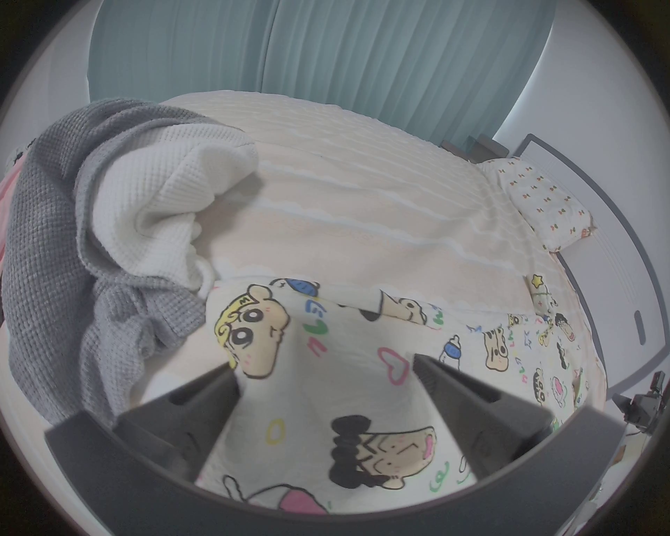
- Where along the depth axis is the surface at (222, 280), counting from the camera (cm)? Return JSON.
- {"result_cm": 10}
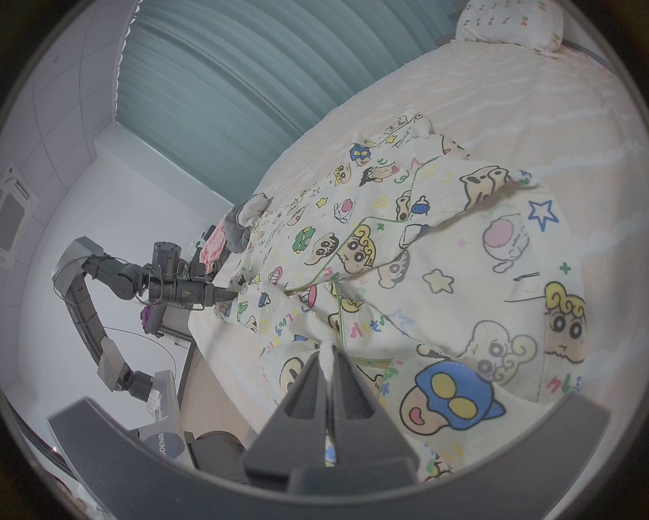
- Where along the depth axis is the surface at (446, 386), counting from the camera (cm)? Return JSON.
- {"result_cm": 7}
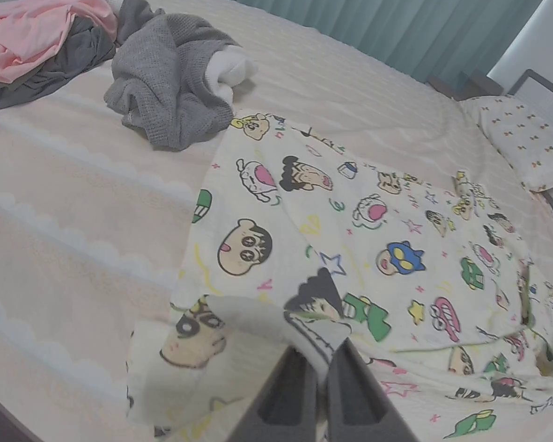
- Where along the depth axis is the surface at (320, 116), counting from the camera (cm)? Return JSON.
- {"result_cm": 37}
